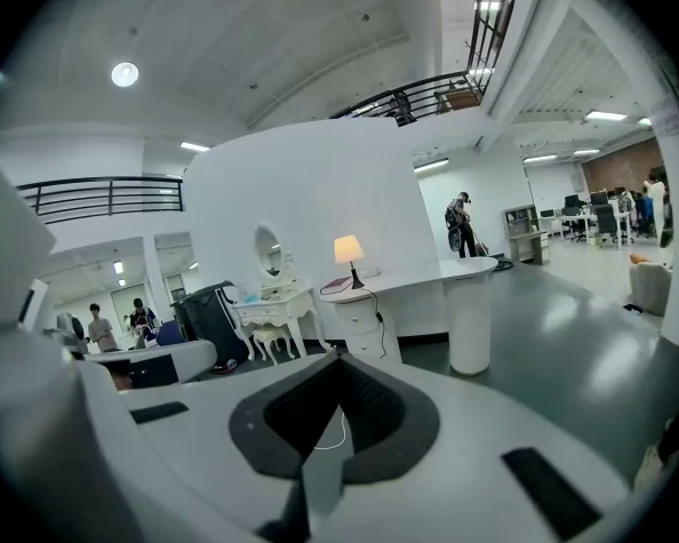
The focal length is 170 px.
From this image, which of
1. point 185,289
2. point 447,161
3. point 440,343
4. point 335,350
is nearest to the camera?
point 440,343

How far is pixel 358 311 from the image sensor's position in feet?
3.666

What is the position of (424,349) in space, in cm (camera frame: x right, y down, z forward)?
(78.3, 71.3, 142.9)

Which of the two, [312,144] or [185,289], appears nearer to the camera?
[312,144]

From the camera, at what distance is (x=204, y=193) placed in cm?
242.5

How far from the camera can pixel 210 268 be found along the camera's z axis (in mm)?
2675

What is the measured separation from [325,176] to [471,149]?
12.713ft

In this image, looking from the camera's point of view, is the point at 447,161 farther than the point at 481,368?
Yes

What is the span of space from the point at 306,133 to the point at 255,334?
91.58 inches

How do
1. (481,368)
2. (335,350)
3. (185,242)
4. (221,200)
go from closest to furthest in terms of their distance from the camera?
(481,368) < (335,350) < (221,200) < (185,242)

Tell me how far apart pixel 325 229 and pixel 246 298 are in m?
1.197

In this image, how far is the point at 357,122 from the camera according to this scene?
1337 mm

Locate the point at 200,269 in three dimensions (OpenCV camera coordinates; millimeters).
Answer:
(-2711, -46, 2858)

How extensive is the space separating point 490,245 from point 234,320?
16.641 feet

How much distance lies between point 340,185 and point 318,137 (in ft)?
1.971

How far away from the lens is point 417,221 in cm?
134.5

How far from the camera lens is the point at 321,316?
6.290 feet

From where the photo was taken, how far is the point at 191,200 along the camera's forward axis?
8.697 feet

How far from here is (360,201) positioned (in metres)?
1.491

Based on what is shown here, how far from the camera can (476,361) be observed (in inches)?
36.64

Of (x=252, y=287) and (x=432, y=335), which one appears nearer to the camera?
(x=432, y=335)

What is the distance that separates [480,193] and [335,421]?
4.684m

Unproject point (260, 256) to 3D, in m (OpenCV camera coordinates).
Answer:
(-1.037, -0.195, 2.145)
